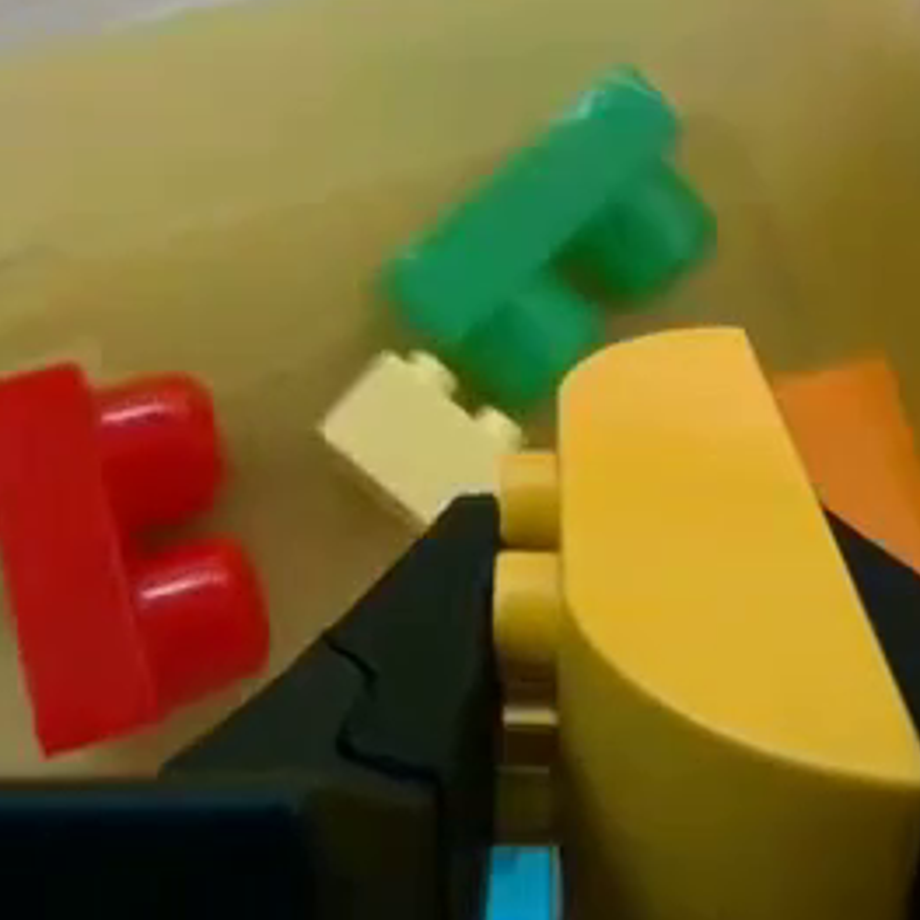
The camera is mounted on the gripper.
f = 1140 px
Question: The green block seen at (582, 229) length? (in mm) Digits only.
Answer: 58

Question: At what distance from the camera does the green block seen at (582, 229) appear? (in mm) Digits only.
Answer: 211

Question: How far apart, point to point, are the orange block seen at (837, 400) and the red two-stud block seen at (138, 624)? (in mm) Digits only.
Answer: 127

Question: What distance is the orange block seen at (837, 400) from the camera at? (in mm) Digits only.
Answer: 202

Question: What's the z-distance of the red two-stud block seen at (138, 624) from the camera? (in mm) Digits only.
Answer: 189

